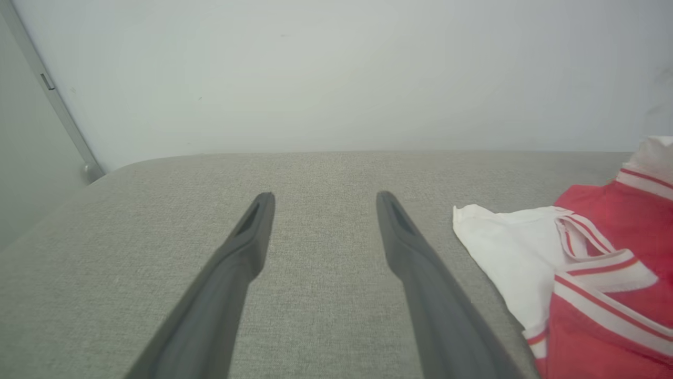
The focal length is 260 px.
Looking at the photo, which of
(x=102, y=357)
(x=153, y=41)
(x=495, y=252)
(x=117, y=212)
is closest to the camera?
(x=102, y=357)

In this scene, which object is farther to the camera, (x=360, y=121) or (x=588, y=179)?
(x=360, y=121)

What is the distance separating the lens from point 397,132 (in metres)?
0.605

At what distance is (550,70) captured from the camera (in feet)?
1.716

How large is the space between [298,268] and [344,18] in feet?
1.534

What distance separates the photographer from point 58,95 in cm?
55.6

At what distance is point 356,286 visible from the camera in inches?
7.99

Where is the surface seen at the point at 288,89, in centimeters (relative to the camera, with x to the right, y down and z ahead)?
(-10.1, -19.9, 55.5)

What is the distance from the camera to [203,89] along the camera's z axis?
0.558 m

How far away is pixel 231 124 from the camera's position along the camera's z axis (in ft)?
1.979

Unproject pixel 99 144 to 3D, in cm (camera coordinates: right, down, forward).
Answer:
(-60.3, -9.4, 63.6)

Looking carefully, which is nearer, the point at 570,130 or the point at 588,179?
the point at 588,179

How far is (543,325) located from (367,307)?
116 millimetres

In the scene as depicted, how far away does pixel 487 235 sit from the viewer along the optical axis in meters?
0.229

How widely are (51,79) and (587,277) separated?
3.073 feet

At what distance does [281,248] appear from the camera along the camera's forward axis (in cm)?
23.6

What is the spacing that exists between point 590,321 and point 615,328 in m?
0.014

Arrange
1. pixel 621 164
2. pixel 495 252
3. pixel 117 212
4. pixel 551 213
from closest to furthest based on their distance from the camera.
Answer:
pixel 495 252
pixel 551 213
pixel 117 212
pixel 621 164

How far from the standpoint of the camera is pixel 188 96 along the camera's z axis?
56.7cm

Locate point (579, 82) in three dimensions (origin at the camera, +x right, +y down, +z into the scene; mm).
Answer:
(528, -213, 534)

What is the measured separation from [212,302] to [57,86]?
0.816 m

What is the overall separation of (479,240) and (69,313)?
13.48 inches
